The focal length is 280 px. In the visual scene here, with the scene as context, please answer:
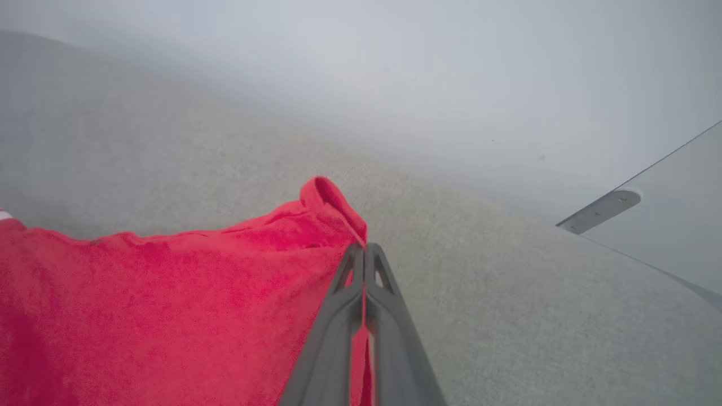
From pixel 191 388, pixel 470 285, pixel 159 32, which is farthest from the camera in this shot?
pixel 159 32

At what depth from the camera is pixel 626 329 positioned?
20.6 cm

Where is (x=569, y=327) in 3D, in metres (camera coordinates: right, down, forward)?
(0.157, 0.078, 0.206)

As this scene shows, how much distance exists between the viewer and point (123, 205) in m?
0.244

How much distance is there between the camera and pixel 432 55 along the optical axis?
1.022 feet

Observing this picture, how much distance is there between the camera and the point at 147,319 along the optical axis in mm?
182

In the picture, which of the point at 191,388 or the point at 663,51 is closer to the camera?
the point at 191,388

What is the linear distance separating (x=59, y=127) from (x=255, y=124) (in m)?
0.222

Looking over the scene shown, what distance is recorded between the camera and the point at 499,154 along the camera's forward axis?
0.388 meters

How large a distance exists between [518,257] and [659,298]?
0.399 ft

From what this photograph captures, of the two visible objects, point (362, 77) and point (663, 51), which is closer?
point (663, 51)

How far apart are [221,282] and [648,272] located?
0.347m

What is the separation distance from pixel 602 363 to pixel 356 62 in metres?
0.397

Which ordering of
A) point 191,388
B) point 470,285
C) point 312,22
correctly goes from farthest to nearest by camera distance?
1. point 312,22
2. point 470,285
3. point 191,388

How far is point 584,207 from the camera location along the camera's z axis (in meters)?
0.395

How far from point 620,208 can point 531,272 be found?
248 mm

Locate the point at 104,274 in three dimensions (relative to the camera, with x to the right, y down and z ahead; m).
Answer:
(-0.184, 0.036, 0.193)

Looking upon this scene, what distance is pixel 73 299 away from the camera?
0.598 ft

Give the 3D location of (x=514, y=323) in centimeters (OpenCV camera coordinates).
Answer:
(11.4, 7.4, 20.6)

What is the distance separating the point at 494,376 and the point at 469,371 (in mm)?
17

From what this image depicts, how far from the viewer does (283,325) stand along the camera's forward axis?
0.614ft

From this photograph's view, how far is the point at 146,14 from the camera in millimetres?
423

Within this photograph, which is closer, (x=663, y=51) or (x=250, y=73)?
(x=663, y=51)
